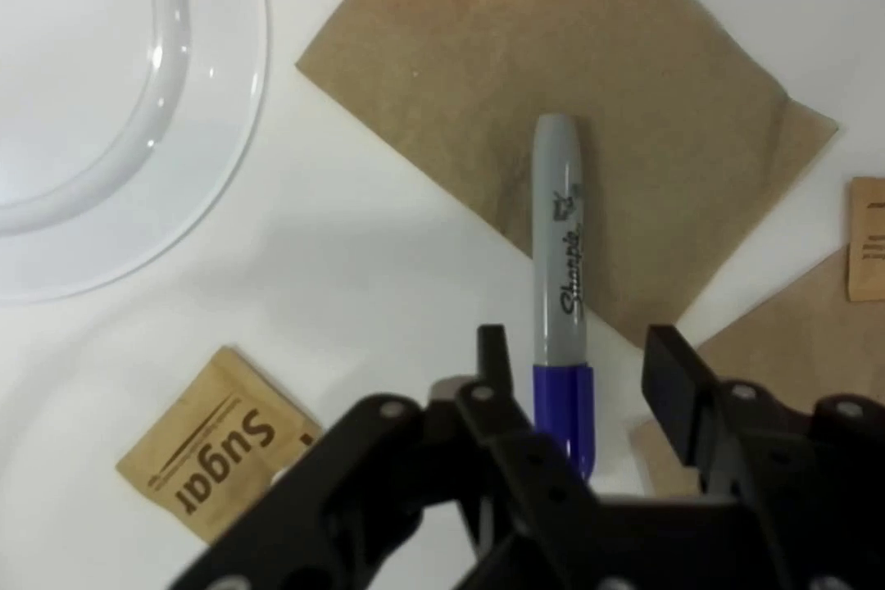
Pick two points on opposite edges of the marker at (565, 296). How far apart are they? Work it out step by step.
Physical size ≈ 1.7 cm
Edges: (535, 297), (583, 296)
Size in the image = √((583 - 535)² + (297 - 296)²) = 48 px
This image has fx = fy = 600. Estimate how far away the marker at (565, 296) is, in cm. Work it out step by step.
Depth = focal length · physical size / size in the image = 600 · 1.7 / 48 = 21.2 cm
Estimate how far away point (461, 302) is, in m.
0.223
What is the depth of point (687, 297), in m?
0.230
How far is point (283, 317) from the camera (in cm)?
21.8
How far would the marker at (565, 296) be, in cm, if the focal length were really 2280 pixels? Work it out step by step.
Depth = focal length · physical size / size in the image = 2280 · 1.7 / 48 = 80.8 cm
